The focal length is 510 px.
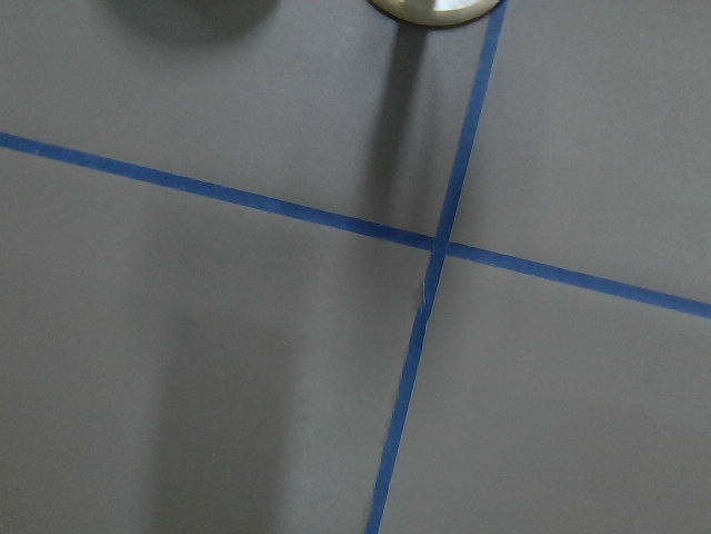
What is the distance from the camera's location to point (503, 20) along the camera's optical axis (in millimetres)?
358

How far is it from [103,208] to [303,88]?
6.31 inches

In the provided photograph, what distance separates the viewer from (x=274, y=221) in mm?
354

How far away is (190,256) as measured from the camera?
353 millimetres

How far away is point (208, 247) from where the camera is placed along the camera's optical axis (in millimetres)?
353

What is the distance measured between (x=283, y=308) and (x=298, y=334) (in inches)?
0.80

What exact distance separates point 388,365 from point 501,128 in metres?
0.182

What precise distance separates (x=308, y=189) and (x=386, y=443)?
0.183m

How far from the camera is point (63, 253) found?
1.153 feet

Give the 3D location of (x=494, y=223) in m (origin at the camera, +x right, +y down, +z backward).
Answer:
(0.096, -0.029, -0.356)

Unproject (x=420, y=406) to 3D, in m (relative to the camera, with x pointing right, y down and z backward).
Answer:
(0.044, 0.097, -0.355)

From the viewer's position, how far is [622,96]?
35.9cm

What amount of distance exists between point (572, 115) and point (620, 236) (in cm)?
9.1

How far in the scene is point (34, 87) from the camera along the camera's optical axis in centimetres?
35.2

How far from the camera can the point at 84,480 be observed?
1.148 ft

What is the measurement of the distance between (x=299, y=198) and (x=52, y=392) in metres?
0.214

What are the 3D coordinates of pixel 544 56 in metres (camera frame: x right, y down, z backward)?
(0.131, -0.146, -0.358)

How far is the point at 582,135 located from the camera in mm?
358
